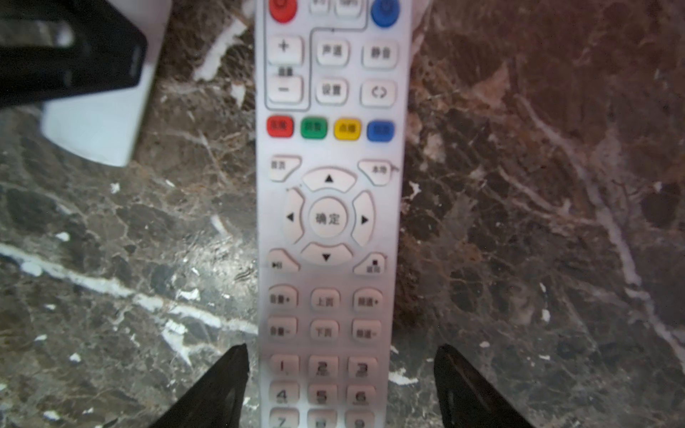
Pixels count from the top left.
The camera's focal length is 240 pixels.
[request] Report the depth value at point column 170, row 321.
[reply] About 107 mm.
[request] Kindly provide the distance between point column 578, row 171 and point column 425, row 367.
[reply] About 100 mm.
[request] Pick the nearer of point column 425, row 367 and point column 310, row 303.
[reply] Point column 310, row 303.
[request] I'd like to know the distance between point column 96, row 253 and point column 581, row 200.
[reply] About 203 mm.
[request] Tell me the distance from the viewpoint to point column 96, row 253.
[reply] About 101 mm.
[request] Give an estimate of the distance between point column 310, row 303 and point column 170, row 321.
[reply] About 71 mm.
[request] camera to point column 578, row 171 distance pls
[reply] About 96 mm.
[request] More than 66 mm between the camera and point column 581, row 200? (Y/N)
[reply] Y.
